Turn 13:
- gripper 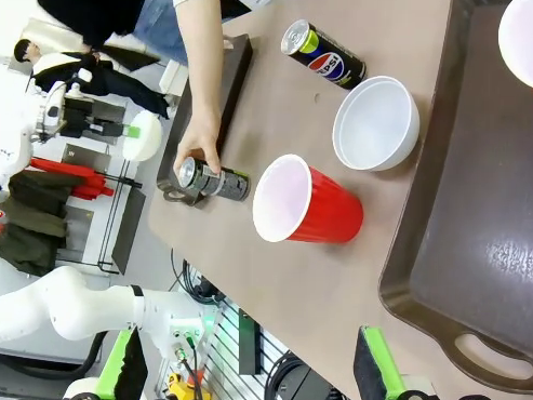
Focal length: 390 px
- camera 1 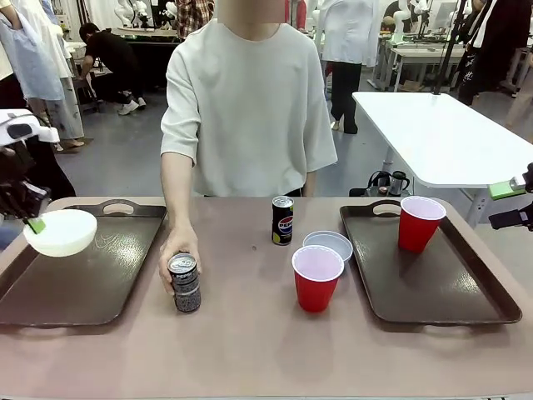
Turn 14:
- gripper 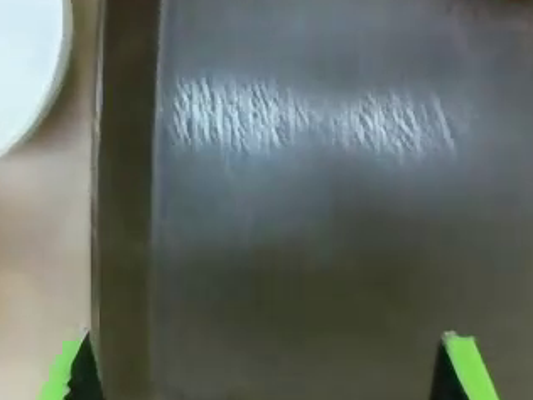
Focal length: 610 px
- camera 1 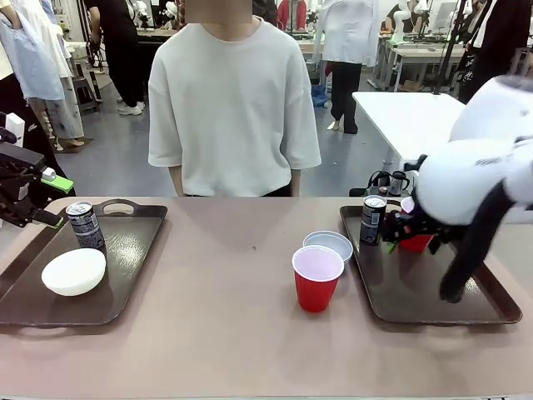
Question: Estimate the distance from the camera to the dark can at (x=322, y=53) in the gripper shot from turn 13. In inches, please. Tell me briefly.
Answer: Looks like 18.4 inches.

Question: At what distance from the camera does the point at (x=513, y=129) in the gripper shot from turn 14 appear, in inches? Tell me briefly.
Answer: Estimated at 9.6 inches.

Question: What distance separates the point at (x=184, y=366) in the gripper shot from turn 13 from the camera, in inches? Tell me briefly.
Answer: Maybe 37.4 inches.

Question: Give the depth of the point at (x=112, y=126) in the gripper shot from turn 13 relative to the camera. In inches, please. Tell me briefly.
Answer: Depth: 31.3 inches.

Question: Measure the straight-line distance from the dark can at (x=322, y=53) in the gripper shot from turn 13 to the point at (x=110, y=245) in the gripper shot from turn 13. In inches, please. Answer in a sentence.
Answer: That's roughly 168.9 inches.

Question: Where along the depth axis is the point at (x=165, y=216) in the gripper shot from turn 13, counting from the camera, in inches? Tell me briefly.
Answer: Around 38.3 inches.

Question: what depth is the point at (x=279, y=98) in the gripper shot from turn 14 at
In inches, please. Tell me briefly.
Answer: Roughly 9.8 inches from the viewpoint.

